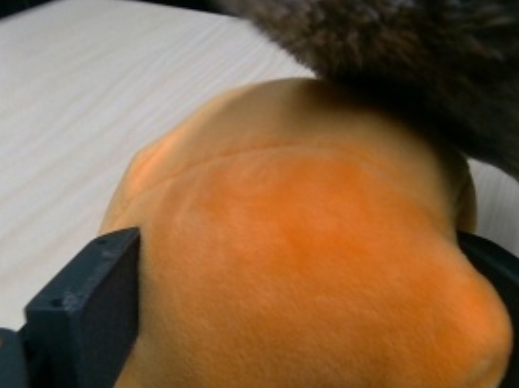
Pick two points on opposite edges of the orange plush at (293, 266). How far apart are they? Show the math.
Physical size ≈ 6.0 cm
Edges: (140, 271), (466, 261)
Apparent size = sqrt((466 - 140)^2 + (271 - 261)^2) = 326 px
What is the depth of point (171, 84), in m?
0.356
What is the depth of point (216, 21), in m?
0.468
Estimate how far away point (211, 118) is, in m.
0.096
